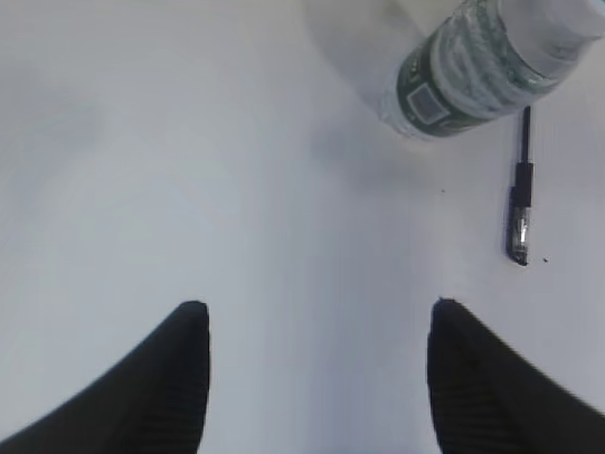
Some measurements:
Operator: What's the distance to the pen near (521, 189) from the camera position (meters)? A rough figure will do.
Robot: ~0.36 metres.
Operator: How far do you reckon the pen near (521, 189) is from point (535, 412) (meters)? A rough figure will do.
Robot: ~0.31 metres.
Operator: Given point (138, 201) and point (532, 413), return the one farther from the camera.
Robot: Point (138, 201).
